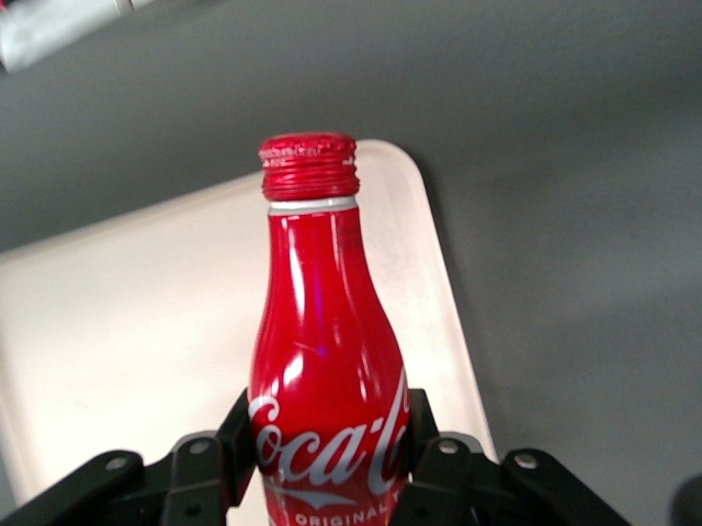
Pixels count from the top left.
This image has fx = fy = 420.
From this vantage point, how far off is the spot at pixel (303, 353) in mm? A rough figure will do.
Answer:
114
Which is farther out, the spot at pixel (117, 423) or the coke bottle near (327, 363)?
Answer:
spot at pixel (117, 423)
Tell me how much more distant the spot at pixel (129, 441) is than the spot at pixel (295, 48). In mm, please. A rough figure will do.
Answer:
44
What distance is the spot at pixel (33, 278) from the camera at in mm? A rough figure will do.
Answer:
326
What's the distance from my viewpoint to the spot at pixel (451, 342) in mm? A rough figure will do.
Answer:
270
